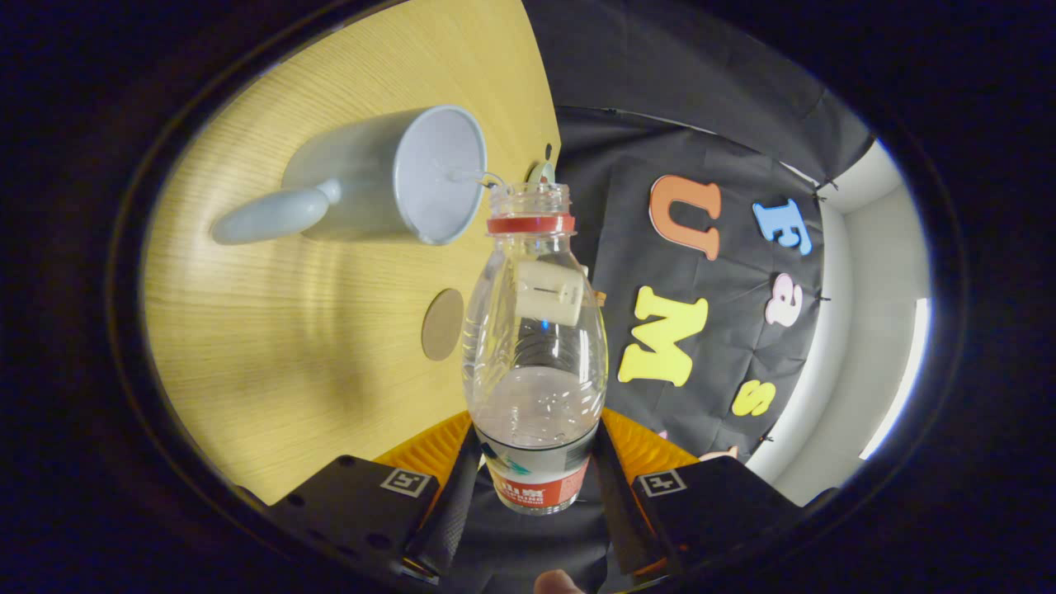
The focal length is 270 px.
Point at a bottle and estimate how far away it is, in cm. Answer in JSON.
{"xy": [533, 331], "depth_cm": 9.3}
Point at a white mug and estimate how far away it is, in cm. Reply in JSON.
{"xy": [379, 182], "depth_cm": 8.4}
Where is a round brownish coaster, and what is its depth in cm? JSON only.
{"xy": [441, 324], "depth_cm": 33.5}
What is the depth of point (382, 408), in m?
0.24
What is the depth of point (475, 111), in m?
0.27
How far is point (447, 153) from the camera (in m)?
0.12
